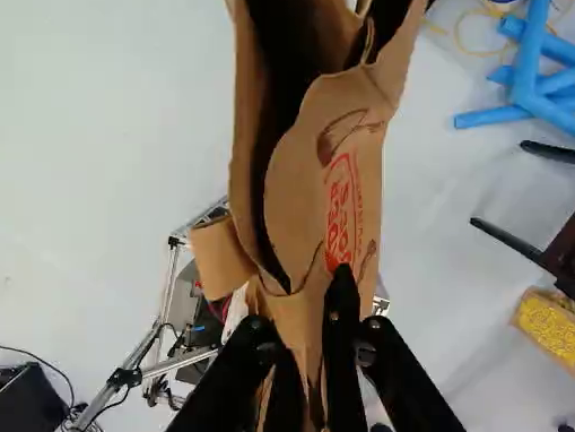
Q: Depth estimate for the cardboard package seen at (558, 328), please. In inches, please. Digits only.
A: 40.2
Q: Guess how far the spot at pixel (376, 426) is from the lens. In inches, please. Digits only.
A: 54.0
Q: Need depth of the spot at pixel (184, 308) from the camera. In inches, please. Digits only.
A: 30.8
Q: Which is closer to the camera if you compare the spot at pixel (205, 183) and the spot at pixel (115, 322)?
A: spot at pixel (205, 183)
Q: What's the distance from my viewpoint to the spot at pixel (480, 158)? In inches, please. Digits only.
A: 39.7
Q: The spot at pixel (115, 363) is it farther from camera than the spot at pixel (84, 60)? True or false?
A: True.
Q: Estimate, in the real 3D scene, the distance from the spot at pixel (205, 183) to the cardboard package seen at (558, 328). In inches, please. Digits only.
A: 64.4
